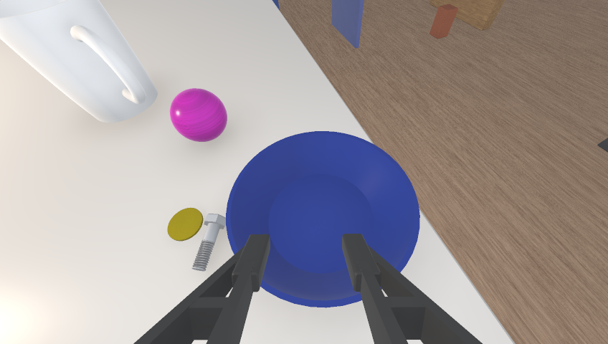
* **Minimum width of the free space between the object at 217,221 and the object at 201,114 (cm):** 6.6
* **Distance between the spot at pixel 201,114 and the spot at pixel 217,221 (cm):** 8.1
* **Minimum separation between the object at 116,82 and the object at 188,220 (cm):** 10.9
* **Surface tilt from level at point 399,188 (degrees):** 63
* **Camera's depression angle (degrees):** 54
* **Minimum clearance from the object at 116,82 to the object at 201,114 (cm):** 3.3
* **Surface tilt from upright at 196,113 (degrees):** 40
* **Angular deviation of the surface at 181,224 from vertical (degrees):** 90
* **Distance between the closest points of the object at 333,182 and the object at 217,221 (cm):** 1.9
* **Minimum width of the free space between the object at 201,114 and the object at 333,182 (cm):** 5.6
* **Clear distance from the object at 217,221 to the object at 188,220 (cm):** 0.6
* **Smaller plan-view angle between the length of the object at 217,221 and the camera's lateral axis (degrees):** 84
